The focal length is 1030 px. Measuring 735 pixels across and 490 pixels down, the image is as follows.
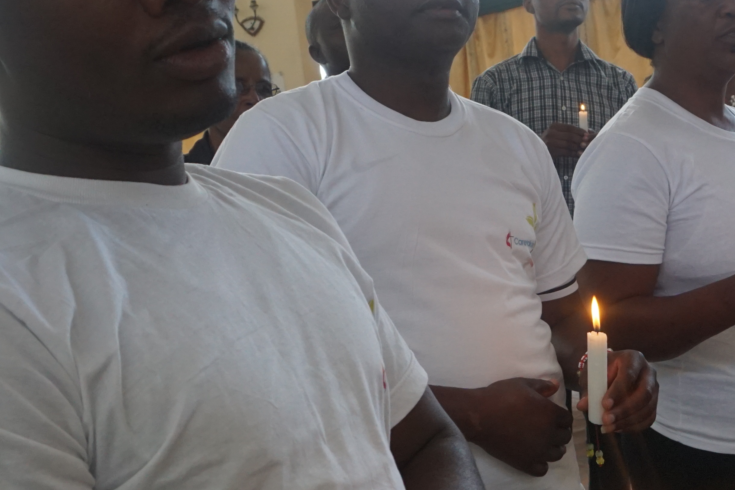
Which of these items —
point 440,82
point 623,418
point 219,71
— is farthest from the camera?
point 440,82

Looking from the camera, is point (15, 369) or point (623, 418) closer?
point (15, 369)

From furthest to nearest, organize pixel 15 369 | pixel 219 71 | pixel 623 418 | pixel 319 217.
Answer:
pixel 623 418 → pixel 319 217 → pixel 219 71 → pixel 15 369

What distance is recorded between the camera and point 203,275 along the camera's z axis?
2.64 feet

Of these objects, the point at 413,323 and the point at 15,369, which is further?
the point at 413,323

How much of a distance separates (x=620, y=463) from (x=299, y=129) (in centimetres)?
72

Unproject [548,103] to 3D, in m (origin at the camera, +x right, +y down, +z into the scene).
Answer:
(0.70, -0.54, 3.97)

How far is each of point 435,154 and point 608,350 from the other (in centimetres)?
40

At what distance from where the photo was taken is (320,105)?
5.36 feet

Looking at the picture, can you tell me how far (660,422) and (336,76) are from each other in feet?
2.75

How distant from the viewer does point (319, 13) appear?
3.50 m

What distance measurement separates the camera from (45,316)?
2.29 ft

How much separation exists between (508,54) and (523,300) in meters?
5.81

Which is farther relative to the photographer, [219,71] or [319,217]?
[319,217]

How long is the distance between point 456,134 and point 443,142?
0.03m

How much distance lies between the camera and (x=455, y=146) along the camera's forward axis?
5.38ft

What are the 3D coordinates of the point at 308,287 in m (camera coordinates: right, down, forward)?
(-0.05, 0.04, 0.89)

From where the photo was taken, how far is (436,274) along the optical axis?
156cm

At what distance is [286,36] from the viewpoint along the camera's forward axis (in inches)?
263

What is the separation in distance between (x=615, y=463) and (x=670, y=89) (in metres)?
1.44

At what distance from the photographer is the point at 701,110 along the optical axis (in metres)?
1.84

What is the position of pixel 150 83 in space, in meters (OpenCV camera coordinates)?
(-0.16, -0.12, 0.82)

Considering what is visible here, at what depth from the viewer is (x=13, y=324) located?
2.22 ft
